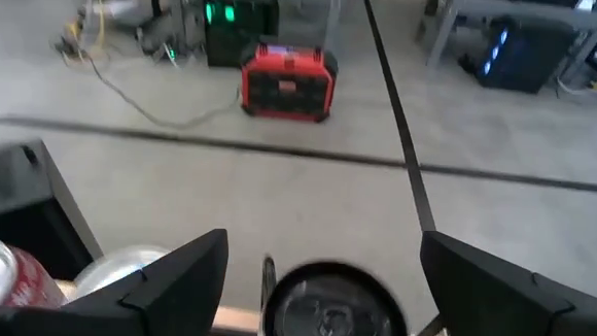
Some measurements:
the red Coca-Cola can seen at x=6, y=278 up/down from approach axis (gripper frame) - 4.1 cm down
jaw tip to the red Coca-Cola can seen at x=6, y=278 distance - 15.8 cm
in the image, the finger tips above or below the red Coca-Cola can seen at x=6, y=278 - above
